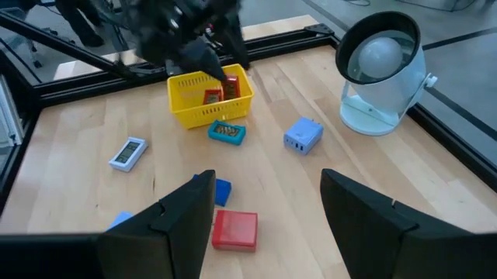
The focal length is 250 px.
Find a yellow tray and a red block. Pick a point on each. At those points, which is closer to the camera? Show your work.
Yellow tray: at (202, 108), depth ~ 44.4 cm
Red block: at (235, 231), depth ~ 32.0 cm
Comparison: 32.0 < 44.4
Answer: red block
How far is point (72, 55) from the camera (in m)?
0.50
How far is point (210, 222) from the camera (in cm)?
9.4
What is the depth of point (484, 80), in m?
1.86
